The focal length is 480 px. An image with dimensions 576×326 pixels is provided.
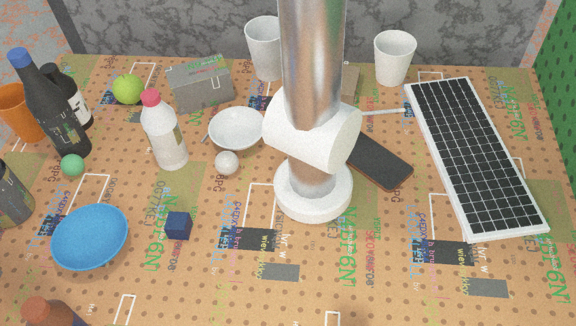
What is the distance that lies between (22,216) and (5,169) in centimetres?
9.6

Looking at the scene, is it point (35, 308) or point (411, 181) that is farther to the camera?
point (411, 181)

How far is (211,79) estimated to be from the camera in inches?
36.12

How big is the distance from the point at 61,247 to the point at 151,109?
0.262 metres

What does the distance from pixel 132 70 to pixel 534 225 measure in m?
0.837

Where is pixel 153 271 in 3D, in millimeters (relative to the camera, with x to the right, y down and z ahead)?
(-209, 169, 753)

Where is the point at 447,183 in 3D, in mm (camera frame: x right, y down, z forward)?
(268, 34, 812)

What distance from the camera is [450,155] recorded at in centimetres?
84.4

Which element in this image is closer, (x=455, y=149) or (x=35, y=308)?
(x=35, y=308)

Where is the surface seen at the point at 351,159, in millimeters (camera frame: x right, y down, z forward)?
(113, -7, 861)

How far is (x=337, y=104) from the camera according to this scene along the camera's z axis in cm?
63.8

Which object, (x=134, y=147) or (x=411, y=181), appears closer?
(x=411, y=181)

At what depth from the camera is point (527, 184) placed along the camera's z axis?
2.690ft

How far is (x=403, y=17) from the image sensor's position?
106.4 cm

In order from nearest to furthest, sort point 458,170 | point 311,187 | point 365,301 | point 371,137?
point 365,301
point 311,187
point 458,170
point 371,137

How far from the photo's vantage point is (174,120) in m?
0.803

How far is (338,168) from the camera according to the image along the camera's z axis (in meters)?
0.708

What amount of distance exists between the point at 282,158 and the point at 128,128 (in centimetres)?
31.6

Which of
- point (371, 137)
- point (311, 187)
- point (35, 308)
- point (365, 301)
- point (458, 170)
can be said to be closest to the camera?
point (35, 308)

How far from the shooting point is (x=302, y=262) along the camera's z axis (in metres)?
0.750

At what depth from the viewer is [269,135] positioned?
68.8 centimetres

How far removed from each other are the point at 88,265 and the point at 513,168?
2.340ft

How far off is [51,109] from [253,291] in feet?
1.461
